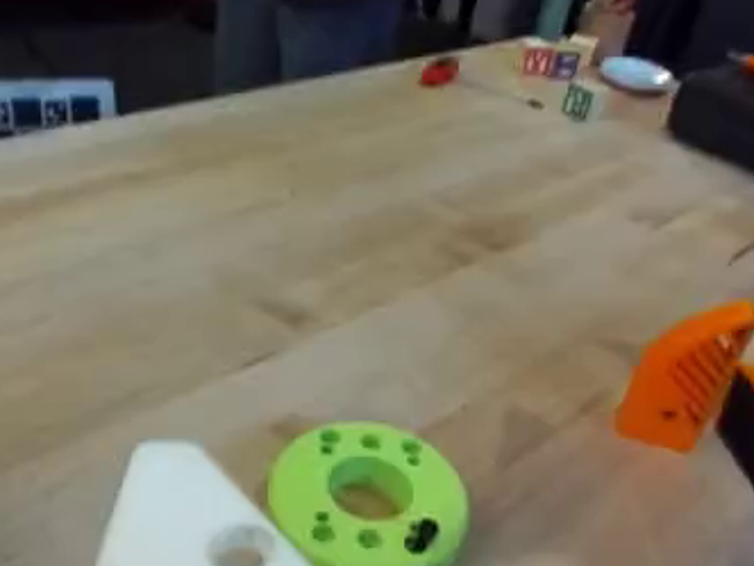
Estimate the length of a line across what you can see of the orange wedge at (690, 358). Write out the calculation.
Physical span ≈ 8.1 cm
Opposite edges: (653, 445), (712, 307)
Apparent span = √((712 − 653)² + (445 − 307)²) = 150 px
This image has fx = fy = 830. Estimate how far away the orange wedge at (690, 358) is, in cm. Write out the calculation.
Depth = focal length × physical span ÷ apparent span = 830 × 8.1 ÷ 150 = 44.8 cm
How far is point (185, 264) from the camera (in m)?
0.524
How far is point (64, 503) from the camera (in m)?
0.360
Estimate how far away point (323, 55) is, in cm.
132.0
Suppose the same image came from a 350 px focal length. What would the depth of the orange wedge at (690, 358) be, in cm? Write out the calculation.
Depth = focal length × physical span ÷ apparent span = 350 × 8.1 ÷ 150 = 18.9 cm
